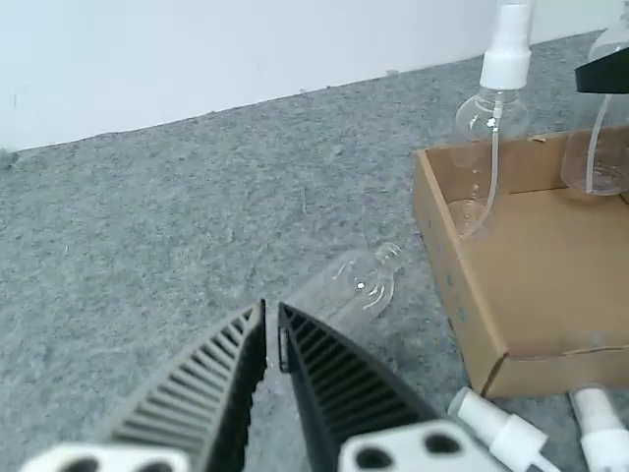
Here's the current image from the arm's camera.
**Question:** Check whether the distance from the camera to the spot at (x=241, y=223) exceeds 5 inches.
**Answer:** yep

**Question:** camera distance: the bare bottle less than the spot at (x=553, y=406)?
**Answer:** nope

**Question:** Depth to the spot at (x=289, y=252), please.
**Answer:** 11.2 inches

